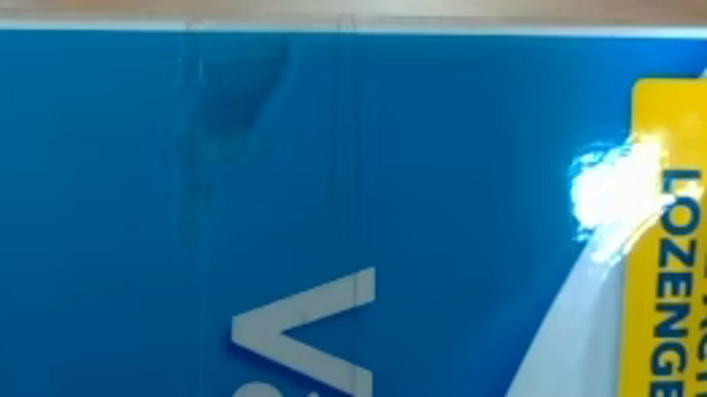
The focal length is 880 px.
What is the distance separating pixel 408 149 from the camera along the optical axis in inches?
2.74

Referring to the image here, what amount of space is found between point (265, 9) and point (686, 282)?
1.031ft

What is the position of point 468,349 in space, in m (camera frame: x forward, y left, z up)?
(0.070, -0.009, -0.012)

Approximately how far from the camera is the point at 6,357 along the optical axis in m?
0.070

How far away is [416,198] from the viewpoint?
0.229 ft

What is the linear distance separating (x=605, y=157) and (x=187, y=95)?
0.033 m

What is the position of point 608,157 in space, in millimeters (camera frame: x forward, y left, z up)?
(69, -20, 3)

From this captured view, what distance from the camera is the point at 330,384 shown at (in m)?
0.071

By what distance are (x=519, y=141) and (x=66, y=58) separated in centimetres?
3.7

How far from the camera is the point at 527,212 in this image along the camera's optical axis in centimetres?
6.9

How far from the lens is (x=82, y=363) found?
7.0 centimetres

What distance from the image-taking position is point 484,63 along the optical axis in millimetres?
69

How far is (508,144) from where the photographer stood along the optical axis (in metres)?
0.069

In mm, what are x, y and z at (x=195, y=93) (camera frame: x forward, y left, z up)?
(70, 13, 9)

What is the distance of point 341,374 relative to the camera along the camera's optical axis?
0.070 meters

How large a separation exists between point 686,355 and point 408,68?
0.031 metres
